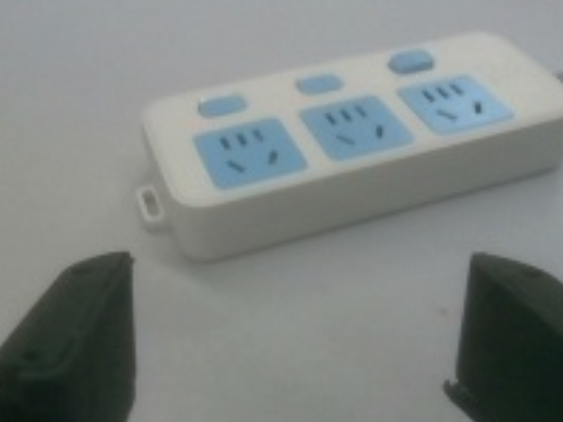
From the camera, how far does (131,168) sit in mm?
264

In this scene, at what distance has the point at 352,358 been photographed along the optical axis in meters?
0.195

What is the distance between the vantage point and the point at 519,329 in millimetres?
85

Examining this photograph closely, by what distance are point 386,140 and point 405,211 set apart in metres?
0.032

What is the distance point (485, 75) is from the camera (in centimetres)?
26.4

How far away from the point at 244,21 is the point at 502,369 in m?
0.309

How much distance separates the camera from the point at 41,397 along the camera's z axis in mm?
65

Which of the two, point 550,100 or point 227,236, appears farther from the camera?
point 550,100

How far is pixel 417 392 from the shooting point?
0.186 m

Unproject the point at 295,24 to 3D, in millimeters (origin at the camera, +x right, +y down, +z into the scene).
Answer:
(7, -106, 360)

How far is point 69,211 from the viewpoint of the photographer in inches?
9.64

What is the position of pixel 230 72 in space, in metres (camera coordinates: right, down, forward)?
(-0.027, -0.071, 0.322)

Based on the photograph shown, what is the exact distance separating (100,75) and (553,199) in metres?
0.223

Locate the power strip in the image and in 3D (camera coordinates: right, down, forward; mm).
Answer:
(360,140), at (28, -25, 229)

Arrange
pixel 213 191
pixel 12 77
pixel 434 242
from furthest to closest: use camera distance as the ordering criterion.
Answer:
pixel 12 77 > pixel 434 242 > pixel 213 191

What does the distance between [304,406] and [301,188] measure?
74 mm

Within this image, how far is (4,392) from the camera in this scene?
6.5 centimetres
